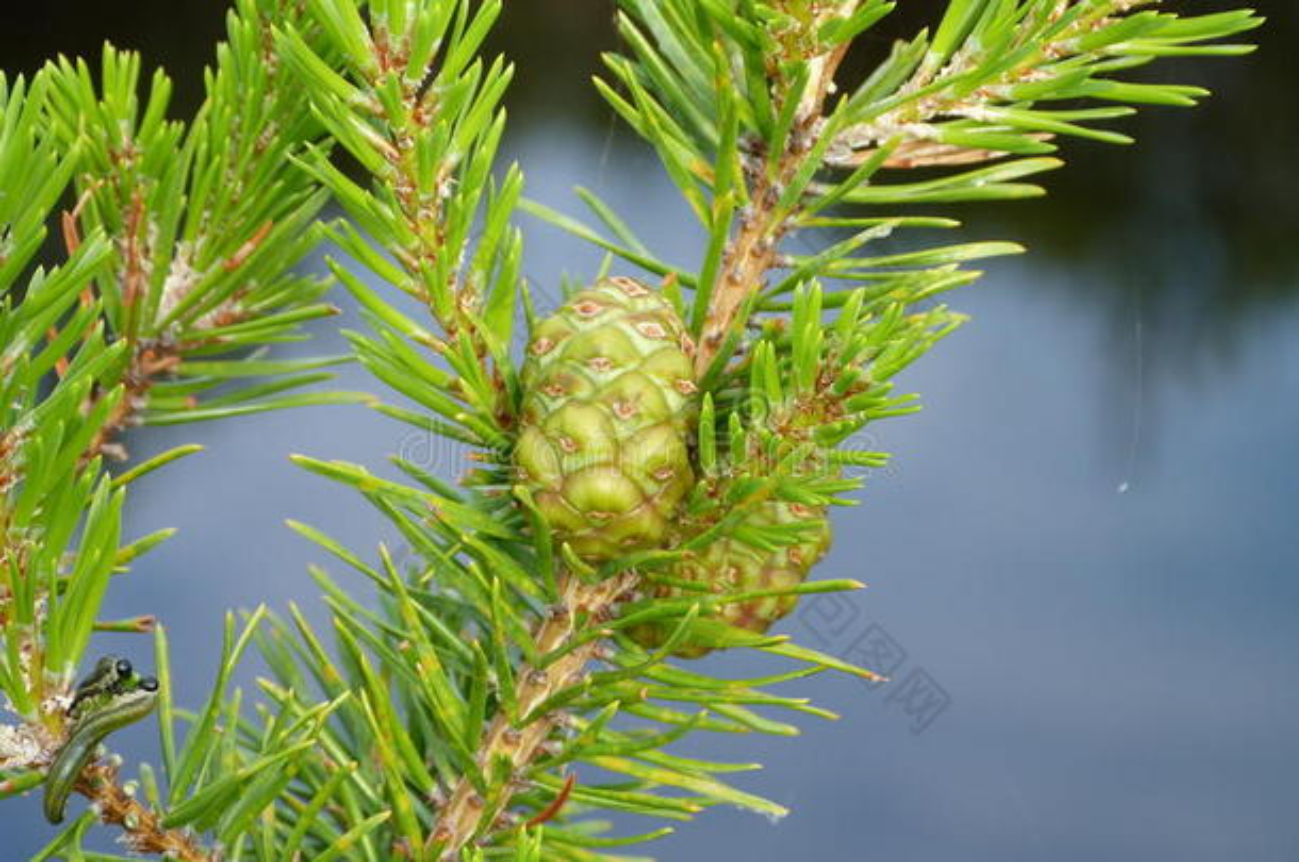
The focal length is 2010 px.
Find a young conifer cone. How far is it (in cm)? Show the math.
Location: (607, 418)
Edges: (601, 560), (616, 277)
Size in the image = sqrt((616 - 601)**2 + (560 - 277)**2) = 283 px
Actual size ~ 3.7 cm
Depth = focal length * actual size / size in the image = 2010 * 3.7 / 283 = 26.3 cm
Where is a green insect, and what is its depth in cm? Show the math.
Location: (96, 724)
Edges: (45, 818), (130, 667)
Size in the image = sqrt((130 - 45)**2 + (818 - 667)**2) = 173 px
Actual size ~ 2.2 cm
Depth = focal length * actual size / size in the image = 2010 * 2.2 / 173 = 25.6 cm
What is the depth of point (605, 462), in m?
0.264
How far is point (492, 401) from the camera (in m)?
0.278
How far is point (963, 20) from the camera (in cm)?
28.0
